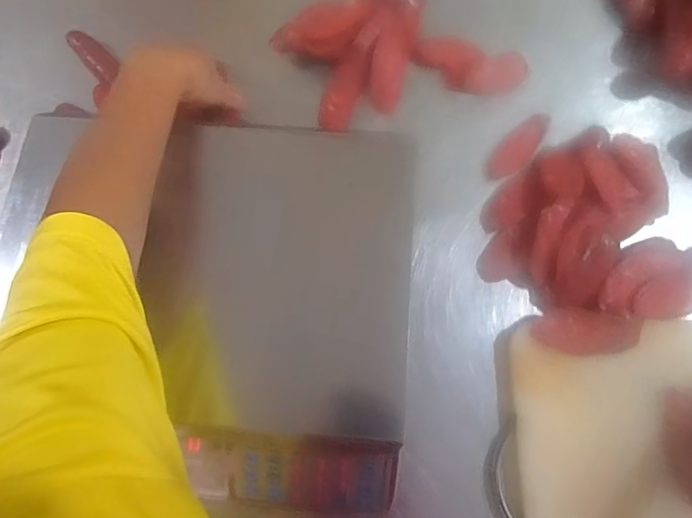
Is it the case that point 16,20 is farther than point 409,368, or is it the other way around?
point 16,20

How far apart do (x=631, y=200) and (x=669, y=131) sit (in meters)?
0.121

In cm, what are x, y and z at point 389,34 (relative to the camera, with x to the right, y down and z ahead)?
(5.0, -25.8, 53.1)

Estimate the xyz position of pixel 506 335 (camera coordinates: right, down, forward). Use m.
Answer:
(0.163, 0.078, 0.469)

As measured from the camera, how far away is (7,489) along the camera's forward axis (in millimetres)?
183

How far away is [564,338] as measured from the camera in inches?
17.54

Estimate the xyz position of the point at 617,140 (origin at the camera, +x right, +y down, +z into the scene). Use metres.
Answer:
(0.290, -0.127, 0.495)

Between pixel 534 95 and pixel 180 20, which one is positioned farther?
pixel 180 20

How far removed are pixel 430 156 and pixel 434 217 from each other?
0.231 feet

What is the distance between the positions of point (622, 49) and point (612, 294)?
29.7 cm

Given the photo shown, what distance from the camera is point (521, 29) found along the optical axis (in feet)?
1.807

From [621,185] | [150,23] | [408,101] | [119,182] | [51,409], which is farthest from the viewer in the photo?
[150,23]

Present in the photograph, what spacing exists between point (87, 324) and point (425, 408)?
12.77 inches

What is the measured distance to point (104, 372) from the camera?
0.241 metres

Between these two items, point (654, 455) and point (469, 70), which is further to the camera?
point (469, 70)

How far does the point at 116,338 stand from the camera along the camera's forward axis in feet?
0.850

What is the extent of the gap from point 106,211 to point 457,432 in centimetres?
36.9

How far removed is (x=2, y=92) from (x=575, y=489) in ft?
2.474

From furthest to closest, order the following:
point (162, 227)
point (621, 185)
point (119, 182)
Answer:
1. point (621, 185)
2. point (162, 227)
3. point (119, 182)

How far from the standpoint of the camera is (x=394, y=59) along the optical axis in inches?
20.83

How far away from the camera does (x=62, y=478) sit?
0.650 feet

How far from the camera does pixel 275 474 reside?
38.4 centimetres

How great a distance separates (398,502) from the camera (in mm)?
447
